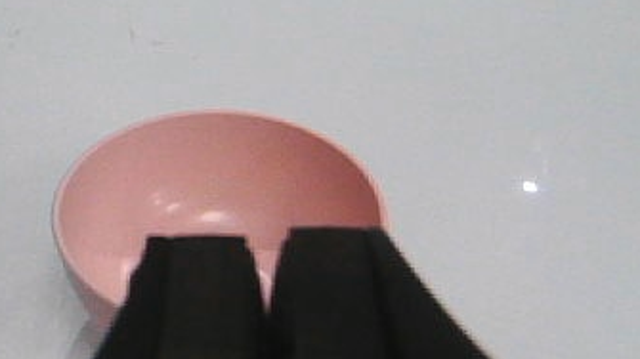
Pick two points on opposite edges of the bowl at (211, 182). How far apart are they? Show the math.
Physical size: about 13.6 cm
Edge pixels: (55, 235), (373, 180)
Size in the image = sqrt((373 - 55)^2 + (235 - 180)^2) = 323 px
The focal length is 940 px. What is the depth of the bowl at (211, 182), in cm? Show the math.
Distance = focal length * physical size / size in the image = 940 * 13.6 / 323 = 39.6 cm
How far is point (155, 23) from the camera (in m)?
0.629
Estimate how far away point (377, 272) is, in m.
0.103
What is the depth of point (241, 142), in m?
0.439
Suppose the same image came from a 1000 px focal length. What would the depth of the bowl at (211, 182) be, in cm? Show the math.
Distance = focal length * physical size / size in the image = 1000 * 13.6 / 323 = 42.1 cm
